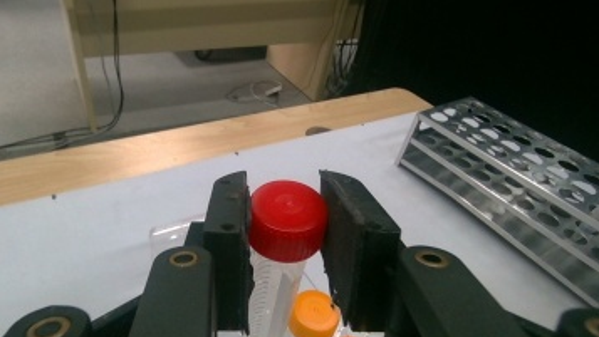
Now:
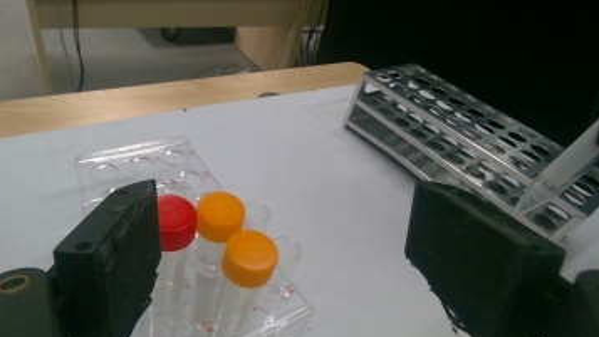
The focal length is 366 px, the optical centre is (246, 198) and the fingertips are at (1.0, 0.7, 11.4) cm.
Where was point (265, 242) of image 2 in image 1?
out of view
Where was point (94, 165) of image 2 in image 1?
[166, 235]
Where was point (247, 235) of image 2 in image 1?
out of view
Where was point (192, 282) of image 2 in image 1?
out of view
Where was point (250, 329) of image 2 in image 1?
out of view
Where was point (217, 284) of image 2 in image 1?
out of view
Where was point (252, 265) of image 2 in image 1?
out of view
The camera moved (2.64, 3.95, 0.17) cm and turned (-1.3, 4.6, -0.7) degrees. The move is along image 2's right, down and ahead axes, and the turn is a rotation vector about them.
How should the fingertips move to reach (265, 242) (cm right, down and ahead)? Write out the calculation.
Match in image 1: out of view, so can't triangulate
Depth by eye ≈ 14.4 cm
Right of the camera = (x - centre x) × depth / focal length = (265 - 246) × 14.4 / 366 = 0.7 cm
Down from the camera = (y - centre y) × depth / focal length = (242 - 198) × 14.4 / 366 = 1.7 cm
Offset = (right, down, depth) - fingertips = (0.7, 1.7, 14.4) - (1.0, 0.7, 11.4) = (-0.3, 1.0, 3.0) cm
Between the fingers? no
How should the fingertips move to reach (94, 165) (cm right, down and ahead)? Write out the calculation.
Match in image 1: (166, 235)
Lens distortion: small
Corrected for the turn = (166, 235) rotated by (1.3, -4.6, 0.7) degrees = (134, 226)
Parallax in y = 226 - 165 = 61 px
Pixels from centre = 226 - 198 = 28 px
Depth = (focal length × move down - pixels from centre × move ahead) / parallax = (366 × 3.95 - 28 × 0.17) / 61 = (1445.7 - 4.76) / 61 = 1440.94 / 61 = 23.6 cm
Right of the camera = (x - centre x) × depth / focal length = (94 - 246) × 23.6 / 366 = -9.8 cm
Down from the camera = (y - centre y) × depth / focal length = (165 - 198) × 23.6 / 366 = -2.1 cm
Offset = (right, down, depth) - fingertips = (-9.8, -2.1, 23.6) - (1.0, 0.7, 11.4) = (-10.8, -2.8, 12.2) cm
Between the fingers? no
